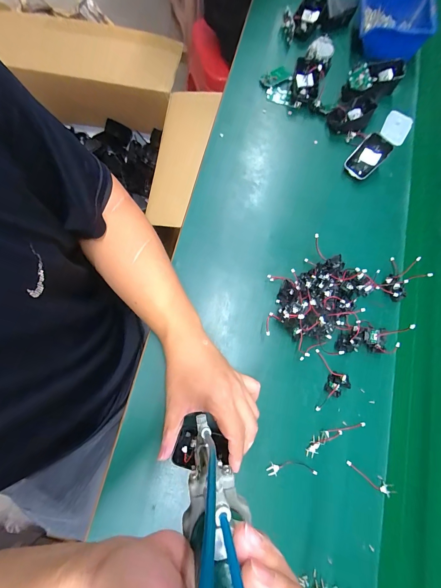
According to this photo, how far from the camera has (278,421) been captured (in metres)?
0.37

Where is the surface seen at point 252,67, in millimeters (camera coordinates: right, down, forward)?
(59, -422, 514)

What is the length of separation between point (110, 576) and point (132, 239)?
301 millimetres

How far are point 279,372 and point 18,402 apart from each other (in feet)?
0.96

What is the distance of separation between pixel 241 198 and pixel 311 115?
20.9 centimetres

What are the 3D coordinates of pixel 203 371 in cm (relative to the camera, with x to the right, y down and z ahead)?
(-1.9, 8.8, 31.3)

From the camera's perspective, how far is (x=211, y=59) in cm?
83.2

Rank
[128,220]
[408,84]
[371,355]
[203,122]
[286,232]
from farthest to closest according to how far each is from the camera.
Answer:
[203,122] → [408,84] → [286,232] → [371,355] → [128,220]

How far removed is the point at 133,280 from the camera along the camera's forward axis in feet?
1.12

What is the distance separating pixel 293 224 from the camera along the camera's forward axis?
44.4 cm

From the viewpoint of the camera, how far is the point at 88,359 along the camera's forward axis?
35.1cm

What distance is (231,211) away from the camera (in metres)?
0.44

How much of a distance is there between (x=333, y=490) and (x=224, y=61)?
1.03m

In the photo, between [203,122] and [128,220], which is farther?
[203,122]

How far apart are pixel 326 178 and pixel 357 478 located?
441 millimetres

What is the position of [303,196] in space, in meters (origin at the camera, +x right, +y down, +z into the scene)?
(0.137, -0.162, 0.459)

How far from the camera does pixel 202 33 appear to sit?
802mm

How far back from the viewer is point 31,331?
0.798ft

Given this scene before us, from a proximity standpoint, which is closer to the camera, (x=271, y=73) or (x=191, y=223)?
(x=191, y=223)

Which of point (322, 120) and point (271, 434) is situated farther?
point (322, 120)

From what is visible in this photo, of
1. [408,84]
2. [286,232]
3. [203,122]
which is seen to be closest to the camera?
[286,232]

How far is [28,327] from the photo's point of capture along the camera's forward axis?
240 mm

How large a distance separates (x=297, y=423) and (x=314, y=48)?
2.045ft
